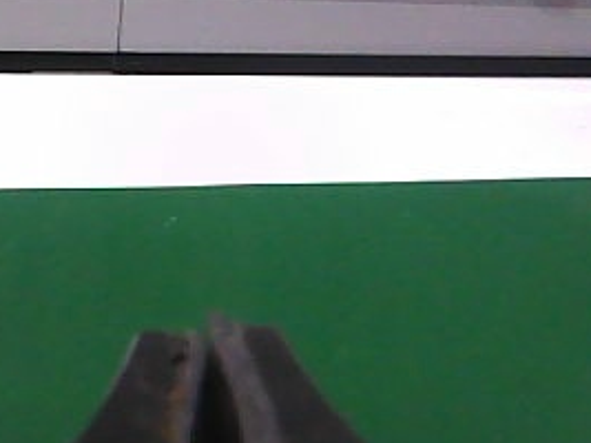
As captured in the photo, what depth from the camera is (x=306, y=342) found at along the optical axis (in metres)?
0.367

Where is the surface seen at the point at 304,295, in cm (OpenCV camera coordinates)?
(0.3, 2.6, 38.4)

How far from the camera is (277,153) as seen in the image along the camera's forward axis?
56.3 cm

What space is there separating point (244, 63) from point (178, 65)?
38mm

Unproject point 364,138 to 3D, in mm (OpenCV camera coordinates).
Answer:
(36, -44, 584)

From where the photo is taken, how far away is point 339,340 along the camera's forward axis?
0.370 m

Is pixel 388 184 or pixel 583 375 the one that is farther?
pixel 388 184

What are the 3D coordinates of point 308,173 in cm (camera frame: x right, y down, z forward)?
(0.7, -2.4, 55.4)

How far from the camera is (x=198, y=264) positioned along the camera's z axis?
0.387 metres

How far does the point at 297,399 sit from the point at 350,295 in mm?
293

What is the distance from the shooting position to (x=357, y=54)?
0.626 meters

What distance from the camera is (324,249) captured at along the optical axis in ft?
1.328

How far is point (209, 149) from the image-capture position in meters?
0.555

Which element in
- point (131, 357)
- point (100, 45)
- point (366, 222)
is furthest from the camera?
point (100, 45)

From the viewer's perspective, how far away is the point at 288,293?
1.258ft

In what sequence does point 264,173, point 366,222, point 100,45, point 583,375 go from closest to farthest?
1. point 583,375
2. point 366,222
3. point 264,173
4. point 100,45

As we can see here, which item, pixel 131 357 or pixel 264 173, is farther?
pixel 264 173

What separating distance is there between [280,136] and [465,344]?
0.224 metres

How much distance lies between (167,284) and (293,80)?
26.4 cm

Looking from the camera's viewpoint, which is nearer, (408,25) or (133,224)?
(133,224)

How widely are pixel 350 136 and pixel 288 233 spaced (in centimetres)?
18.6

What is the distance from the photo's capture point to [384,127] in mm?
594

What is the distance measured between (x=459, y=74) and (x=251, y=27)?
0.131 meters
